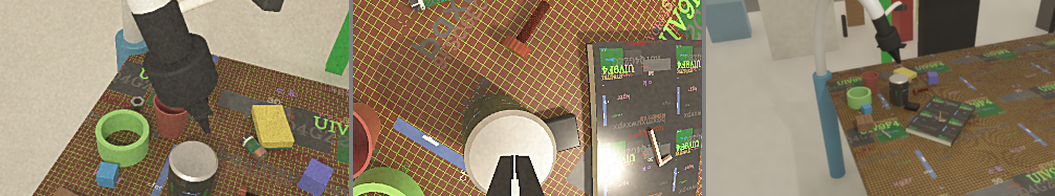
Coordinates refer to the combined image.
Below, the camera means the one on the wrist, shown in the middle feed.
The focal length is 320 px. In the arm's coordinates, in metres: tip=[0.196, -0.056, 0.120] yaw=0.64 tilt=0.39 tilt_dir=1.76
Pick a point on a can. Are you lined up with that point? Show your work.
Can: at (504, 138)
Where the gripper would land: (502, 137)
Offset right in the image ~ 0.002 m
Offset up in the image ~ -0.001 m
Image right, in the arm's axes = (cos(yaw), sin(yaw)) = (cos(0.64), sin(0.64)) = (0.802, 0.597)
Image up, in the arm's axes = (-sin(yaw), cos(yaw)) = (-0.597, 0.802)
Move = offset right * image right + offset up * image up = 0.002 * (0.802, 0.597) + (-0.001) * (-0.597, 0.802) = (0.002, 0.000) m
Target = tip + move = (0.196, -0.056) + (0.002, 0.000) = (0.198, -0.056) m
Distance to move = sqrt(0.002**2 + 0.000**2) = 0.002 m
Lined up (within 0.02 m)? 0.002 < 0.02, so yes
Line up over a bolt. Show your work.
Bolt: at (526, 31)
Where the gripper would land: (502, 137)
Offset right in the image ~ 0.039 m
Offset up in the image ~ 0.086 m
Image right, in the arm's axes = (cos(yaw), sin(yaw)) = (cos(0.64), sin(0.64)) = (0.802, 0.597)
Image up, in the arm's axes = (-sin(yaw), cos(yaw)) = (-0.597, 0.802)
Move = offset right * image right + offset up * image up = 0.039 * (0.802, 0.597) + 0.086 * (-0.597, 0.802) = (-0.020, 0.092) m
Target = tip + move = (0.196, -0.056) + (-0.020, 0.092) = (0.176, 0.036) m
Distance to move = sqrt((-0.020)**2 + 0.092**2) = 0.094 m
Lined up before moving (within 0.02 m)? 0.094 >= 0.02, so no
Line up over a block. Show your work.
Block: at (564, 131)
Where the gripper would land: (502, 137)
Offset right in the image ~ 0.081 m
Offset up in the image ~ -0.022 m
Image right, in the arm's axes = (cos(yaw), sin(yaw)) = (cos(0.64), sin(0.64)) = (0.802, 0.597)
Image up, in the arm's axes = (-sin(yaw), cos(yaw)) = (-0.597, 0.802)
Move = offset right * image right + offset up * image up = 0.081 * (0.802, 0.597) + (-0.022) * (-0.597, 0.802) = (0.078, 0.031) m
Target = tip + move = (0.196, -0.056) + (0.078, 0.031) = (0.274, -0.025) m
Distance to move = sqrt(0.078**2 + 0.031**2) = 0.084 m
Lined up before moving (within 0.02 m)? 0.084 >= 0.02, so no
